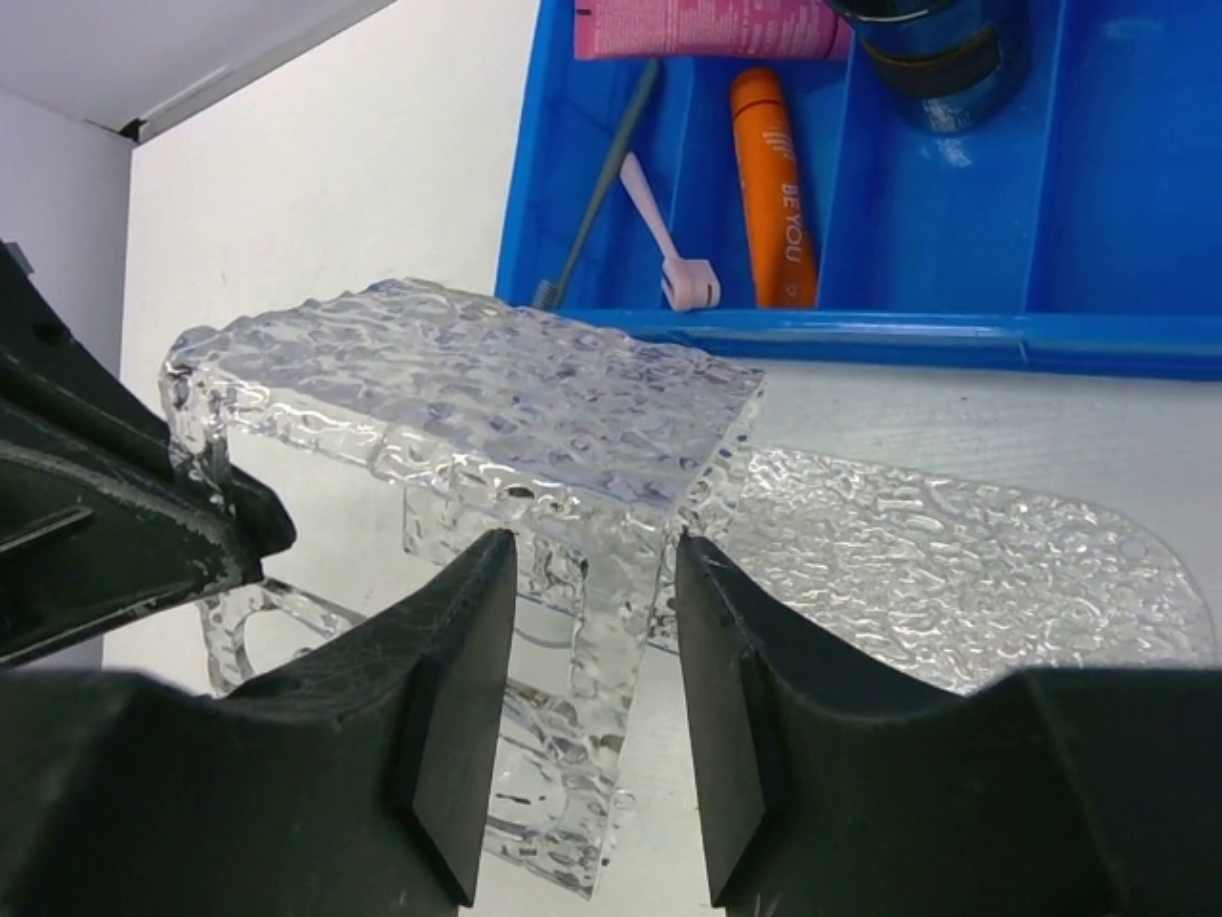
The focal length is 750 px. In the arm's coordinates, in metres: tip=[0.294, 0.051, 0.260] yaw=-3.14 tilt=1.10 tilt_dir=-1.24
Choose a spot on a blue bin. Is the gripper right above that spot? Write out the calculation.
Blue bin: pixel (1045, 237)
Spot straight below the gripper: (887, 557)
Offset right in the picture ≈ 0.078 m
Offset up in the picture ≈ 0.137 m
Picture right, in the arm's axes = (cos(yaw), sin(yaw)) = (cos(-3.14), sin(-3.14)) = (-1.000, -0.002)
Picture up, in the arm's axes = (-sin(yaw), cos(yaw)) = (0.002, -1.000)
Move = offset right × picture right + offset up × picture up = 0.078 × (-1.000, -0.002) + 0.137 × (0.002, -1.000) = (-0.078, -0.137) m
Goal = tip + move = (0.294, 0.051) + (-0.078, -0.137) = (0.216, -0.086) m
Length of the move = √((-0.078)² + (-0.137)²) = 0.158 m
Lined up (within 0.02 m)? 0.158 ≥ 0.02, so no
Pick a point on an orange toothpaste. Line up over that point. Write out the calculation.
Orange toothpaste: pixel (783, 249)
Spot straight below the gripper: (887, 557)
Offset right in the picture ≈ -0.037 m
Offset up in the picture ≈ 0.153 m
Picture right, in the arm's axes = (cos(yaw), sin(yaw)) = (cos(-3.14), sin(-3.14)) = (-1.000, -0.002)
Picture up, in the arm's axes = (-sin(yaw), cos(yaw)) = (0.002, -1.000)
Move = offset right × picture right + offset up × picture up = -0.037 × (-1.000, -0.002) + 0.153 × (0.002, -1.000) = (0.037, -0.153) m
Goal = tip + move = (0.294, 0.051) + (0.037, -0.153) = (0.331, -0.102) m
Length of the move = √(0.037² + (-0.153)²) = 0.157 m
Lined up before the move (within 0.02 m)? 0.157 ≥ 0.02, so no
